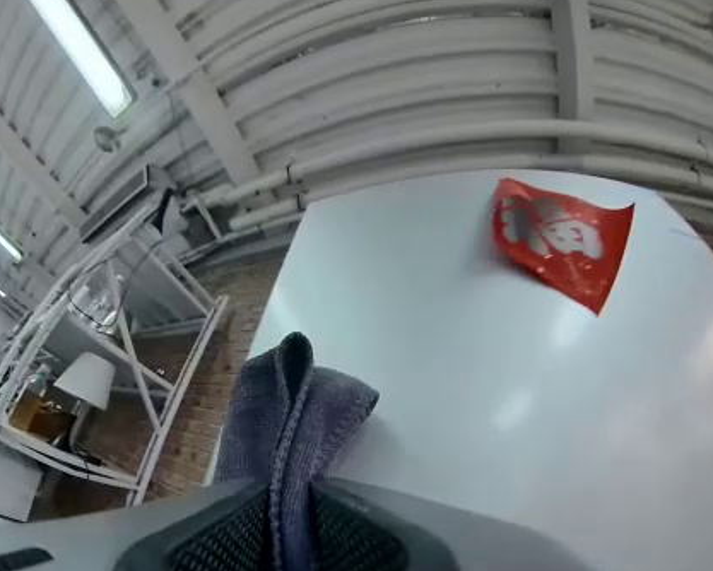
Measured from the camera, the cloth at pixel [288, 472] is 8.0 cm away.
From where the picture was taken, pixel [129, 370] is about 72.0 cm away.
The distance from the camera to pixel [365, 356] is 17.1 cm.
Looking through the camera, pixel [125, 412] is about 92.2 cm away.
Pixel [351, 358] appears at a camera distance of 17.2 cm.
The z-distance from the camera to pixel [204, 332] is 107.4 cm.
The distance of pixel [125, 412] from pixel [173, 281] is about 82.4 cm.
